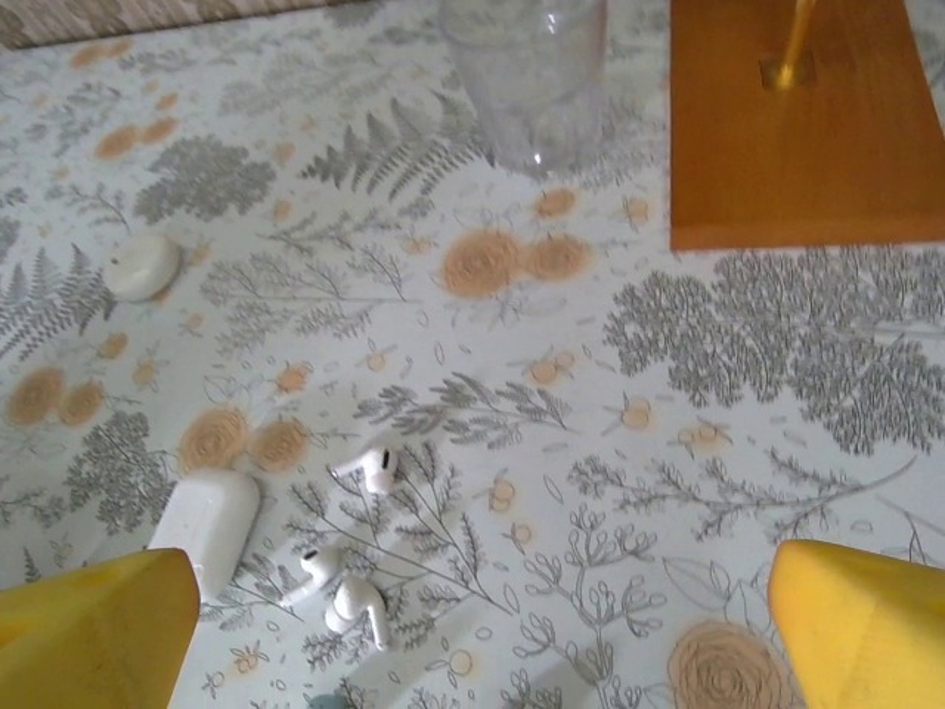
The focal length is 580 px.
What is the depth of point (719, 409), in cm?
24.7
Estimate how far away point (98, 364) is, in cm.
35.8
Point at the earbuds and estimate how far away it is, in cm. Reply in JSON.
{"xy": [355, 600], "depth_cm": 23.5}
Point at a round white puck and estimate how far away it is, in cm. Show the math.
Location: (143, 268)
Edges: (114, 297), (171, 239)
Apparent size = √((171 - 114)² + (297 - 239)²) = 81 px
True size ≈ 5.1 cm
Depth = focal length × true size / apparent size = 580 × 5.1 / 81 = 36.5 cm
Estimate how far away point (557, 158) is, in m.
0.327
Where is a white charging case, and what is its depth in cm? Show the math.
Location: (205, 525)
Edges: (164, 511), (244, 547)
Apparent size = √((244 - 164)² + (547 - 511)²) = 88 px
True size ≈ 4.2 cm
Depth = focal length × true size / apparent size = 580 × 4.2 / 88 = 27.7 cm
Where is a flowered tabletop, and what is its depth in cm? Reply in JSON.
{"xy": [622, 443], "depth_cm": 25.1}
